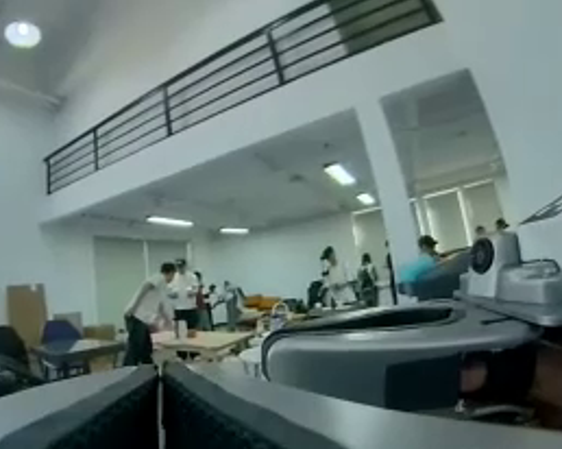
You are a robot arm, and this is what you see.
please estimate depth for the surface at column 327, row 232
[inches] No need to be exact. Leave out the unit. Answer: 275
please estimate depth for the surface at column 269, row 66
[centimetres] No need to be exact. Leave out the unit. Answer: 337
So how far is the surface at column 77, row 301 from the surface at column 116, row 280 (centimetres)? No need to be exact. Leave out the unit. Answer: 88
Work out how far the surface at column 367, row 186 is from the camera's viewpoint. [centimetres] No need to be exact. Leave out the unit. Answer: 615
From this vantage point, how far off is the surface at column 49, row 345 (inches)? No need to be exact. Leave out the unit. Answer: 90
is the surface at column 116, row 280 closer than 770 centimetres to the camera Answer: yes
